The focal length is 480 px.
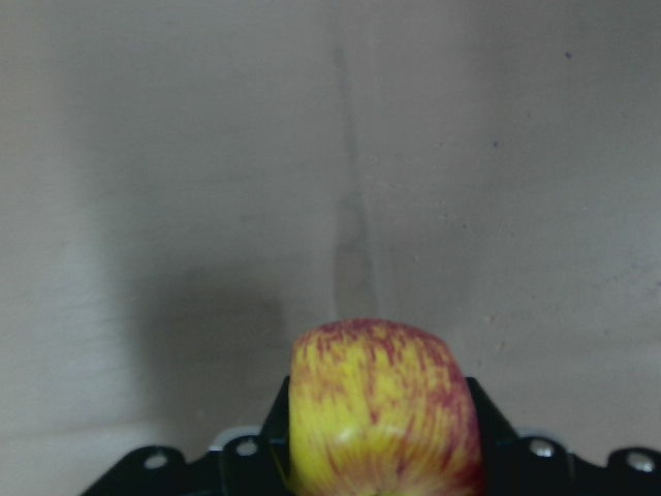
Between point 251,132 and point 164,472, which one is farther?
point 251,132

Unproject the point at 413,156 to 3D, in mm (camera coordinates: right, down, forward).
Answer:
(31, -35, 187)

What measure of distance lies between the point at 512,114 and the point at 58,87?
0.17 m

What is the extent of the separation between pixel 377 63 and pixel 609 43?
0.09 metres

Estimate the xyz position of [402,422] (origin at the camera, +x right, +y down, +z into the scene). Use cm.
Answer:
(1.6, 4.3, 11.7)

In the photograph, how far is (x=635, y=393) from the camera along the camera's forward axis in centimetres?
20.2

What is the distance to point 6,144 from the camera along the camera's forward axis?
18.2cm

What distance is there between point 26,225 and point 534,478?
193 millimetres

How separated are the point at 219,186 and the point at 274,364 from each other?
0.246ft

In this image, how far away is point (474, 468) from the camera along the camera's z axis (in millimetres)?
116

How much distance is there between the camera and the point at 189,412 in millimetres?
198

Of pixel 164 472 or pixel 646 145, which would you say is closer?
pixel 164 472

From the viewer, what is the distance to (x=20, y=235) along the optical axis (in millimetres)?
187

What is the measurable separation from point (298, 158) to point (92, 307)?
0.10 meters

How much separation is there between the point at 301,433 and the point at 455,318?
0.319ft

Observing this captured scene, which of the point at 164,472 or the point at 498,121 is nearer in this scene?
the point at 164,472

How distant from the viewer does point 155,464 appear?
104 millimetres

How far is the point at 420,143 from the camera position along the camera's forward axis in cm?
18.6

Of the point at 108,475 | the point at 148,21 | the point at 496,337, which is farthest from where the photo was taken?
the point at 496,337

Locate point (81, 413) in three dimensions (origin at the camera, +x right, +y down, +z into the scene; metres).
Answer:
(-0.105, 0.069, 0.198)

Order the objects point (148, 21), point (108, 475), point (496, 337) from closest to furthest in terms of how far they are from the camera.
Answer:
point (108, 475) < point (148, 21) < point (496, 337)

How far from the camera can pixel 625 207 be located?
19.2 centimetres

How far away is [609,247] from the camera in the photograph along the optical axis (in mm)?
194
